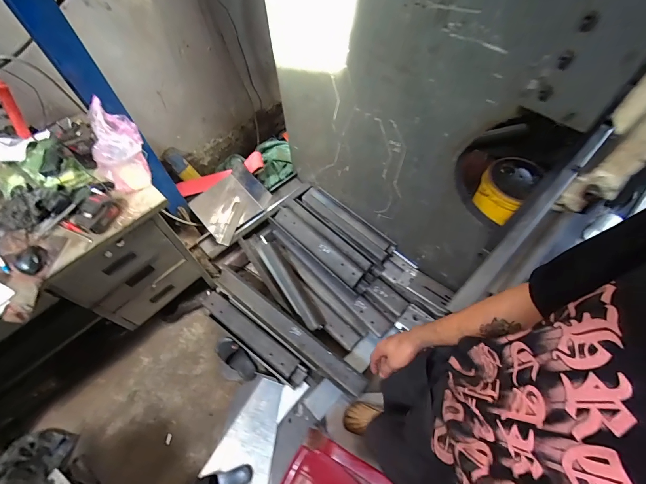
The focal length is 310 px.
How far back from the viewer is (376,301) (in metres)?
1.51

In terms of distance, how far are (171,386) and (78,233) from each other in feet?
2.75

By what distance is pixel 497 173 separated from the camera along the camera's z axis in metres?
1.54

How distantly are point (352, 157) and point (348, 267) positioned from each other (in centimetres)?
50.8

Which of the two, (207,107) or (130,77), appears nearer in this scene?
(130,77)

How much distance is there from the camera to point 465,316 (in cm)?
51.3

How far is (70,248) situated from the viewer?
3.104ft

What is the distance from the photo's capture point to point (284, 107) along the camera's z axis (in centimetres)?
151.1

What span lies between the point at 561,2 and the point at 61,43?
126.9cm

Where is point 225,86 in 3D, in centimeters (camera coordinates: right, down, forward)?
(-53.6, -86.1, 171.1)

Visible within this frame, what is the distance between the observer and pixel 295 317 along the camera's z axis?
150.0 cm

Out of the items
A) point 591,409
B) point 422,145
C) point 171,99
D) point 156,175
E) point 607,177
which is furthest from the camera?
point 171,99

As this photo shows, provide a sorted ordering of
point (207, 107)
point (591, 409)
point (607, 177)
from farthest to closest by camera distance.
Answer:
point (207, 107)
point (607, 177)
point (591, 409)

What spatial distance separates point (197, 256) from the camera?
1756 millimetres

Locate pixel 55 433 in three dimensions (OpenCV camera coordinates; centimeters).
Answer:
(-113.1, 81.0, 131.0)

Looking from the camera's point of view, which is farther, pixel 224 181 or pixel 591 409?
pixel 224 181

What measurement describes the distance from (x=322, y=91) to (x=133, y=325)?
4.140 ft

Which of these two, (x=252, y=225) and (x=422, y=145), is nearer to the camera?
(x=422, y=145)

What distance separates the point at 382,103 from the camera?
1.04 metres

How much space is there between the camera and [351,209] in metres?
1.63

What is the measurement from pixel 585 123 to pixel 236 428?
1.53 metres

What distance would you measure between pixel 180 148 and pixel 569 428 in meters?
1.93

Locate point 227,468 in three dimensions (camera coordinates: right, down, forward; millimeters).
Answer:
(-377, 890, 1219)
